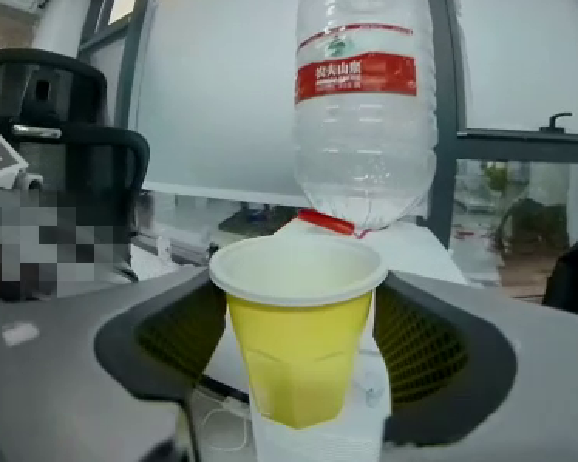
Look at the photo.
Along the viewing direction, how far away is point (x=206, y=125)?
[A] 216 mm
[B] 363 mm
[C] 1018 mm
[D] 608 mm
[C]
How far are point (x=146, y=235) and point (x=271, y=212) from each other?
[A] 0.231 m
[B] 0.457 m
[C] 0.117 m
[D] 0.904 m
[D]
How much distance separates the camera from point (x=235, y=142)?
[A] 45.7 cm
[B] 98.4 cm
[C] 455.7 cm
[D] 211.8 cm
[B]
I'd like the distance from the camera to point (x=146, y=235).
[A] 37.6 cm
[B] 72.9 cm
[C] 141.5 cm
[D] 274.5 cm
[C]
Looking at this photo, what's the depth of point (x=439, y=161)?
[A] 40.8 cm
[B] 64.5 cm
[B]
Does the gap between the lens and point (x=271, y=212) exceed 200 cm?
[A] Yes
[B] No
[B]
